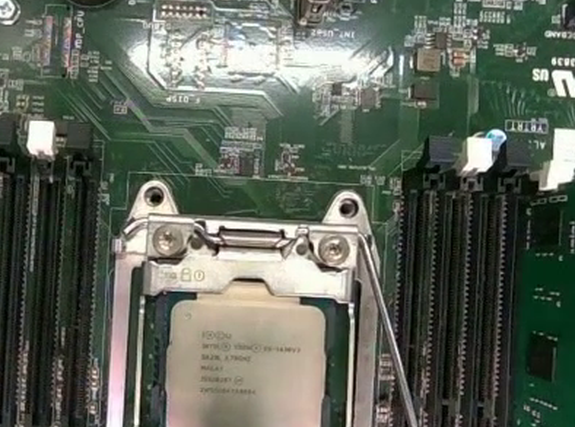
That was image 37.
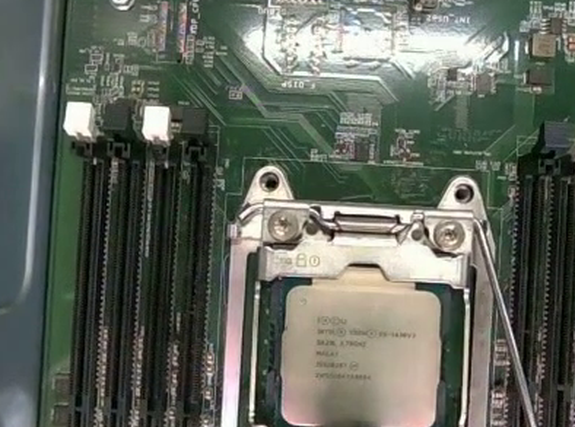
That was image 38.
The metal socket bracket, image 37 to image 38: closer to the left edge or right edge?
right edge
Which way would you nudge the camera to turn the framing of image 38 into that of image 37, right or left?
right
